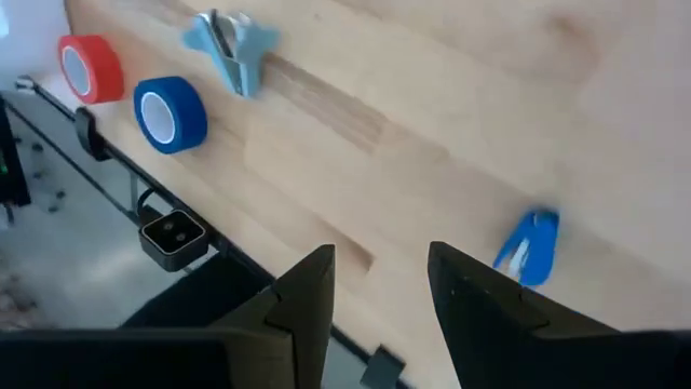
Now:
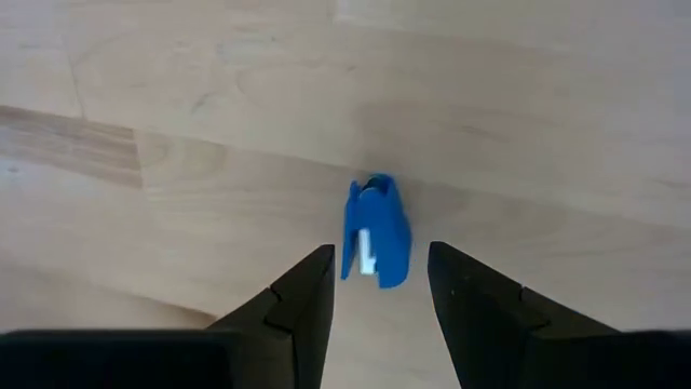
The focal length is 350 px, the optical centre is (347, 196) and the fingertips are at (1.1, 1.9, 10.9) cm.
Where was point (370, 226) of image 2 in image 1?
[531, 240]
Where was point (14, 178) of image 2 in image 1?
[288, 117]
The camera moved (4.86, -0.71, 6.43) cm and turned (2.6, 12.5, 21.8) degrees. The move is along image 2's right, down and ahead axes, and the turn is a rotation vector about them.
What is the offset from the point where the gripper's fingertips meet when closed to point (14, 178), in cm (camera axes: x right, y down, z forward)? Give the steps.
Same point in image 1: (288, 117)
Lens distortion: small
With the camera's turn undone = (288, 117) rotated by (-2.6, -12.5, -21.8) degrees = (183, 172)
Parallax in x = 183 − 14 = 169 px
Pixels from centre = 183 − 347 = -164 px
Depth = (focal length × move right − pixels from centre × move ahead) / parallax = (350 × 4.86 − (-164) × 6.43) / 169 = (1701 − (-1054.52)) / 169 = 2755.52 / 169 = 16.3 cm
Right of the camera ≈ -15.7 cm
Down from the camera ≈ -0.8 cm
Offset = (right, down, depth) − fingertips = (-15.7, -0.8, 16.3) − (1.1, 1.9, 10.9) = (-16.8, -2.7, 5.4) cm
If I closed now, would that point be between the fingertips? no
